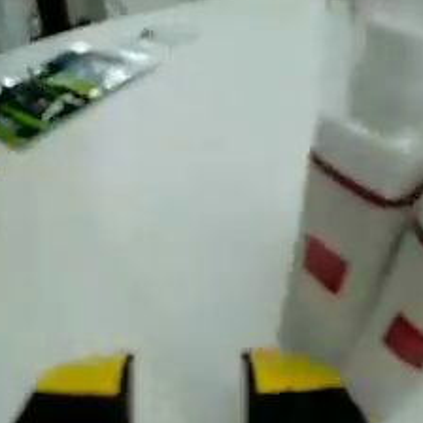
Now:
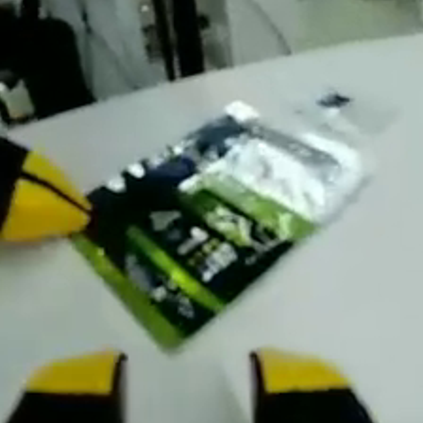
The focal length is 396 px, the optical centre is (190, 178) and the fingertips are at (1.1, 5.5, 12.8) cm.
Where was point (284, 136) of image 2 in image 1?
[111, 57]
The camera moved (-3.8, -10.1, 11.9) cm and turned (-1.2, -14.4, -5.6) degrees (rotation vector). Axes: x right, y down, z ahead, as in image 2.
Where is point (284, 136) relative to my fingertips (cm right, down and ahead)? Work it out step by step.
In image 1: (111, 57)
Lens distortion: too large to triangulate
Estimated depth ≈ 25.4 cm
Right of the camera ≈ 6.2 cm
Down from the camera ≈ -2.8 cm
Offset = (right, down, depth) − fingertips = (6.2, -2.8, 25.4) − (1.1, 5.5, 12.8) = (5.1, -8.3, 12.6) cm
Would the fingertips close on that exact spot? no
